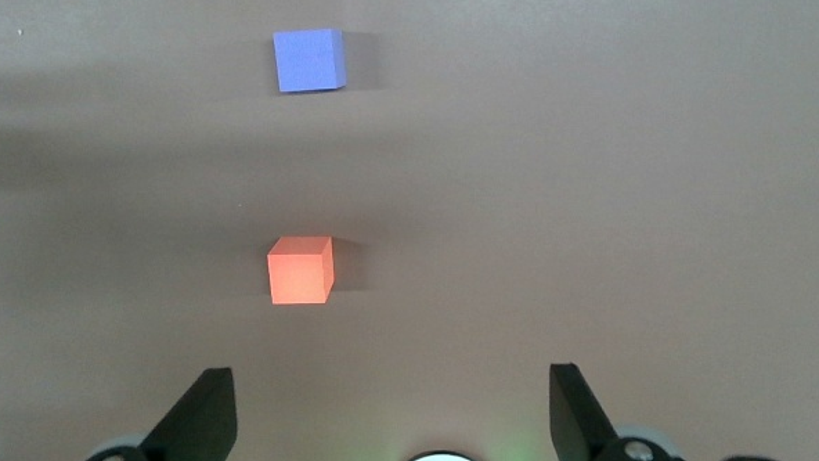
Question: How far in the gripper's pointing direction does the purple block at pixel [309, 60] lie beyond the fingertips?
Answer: The purple block at pixel [309, 60] is 39.9 cm ahead.

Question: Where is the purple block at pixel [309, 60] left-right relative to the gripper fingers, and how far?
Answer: Maybe 10.6 cm to the left.

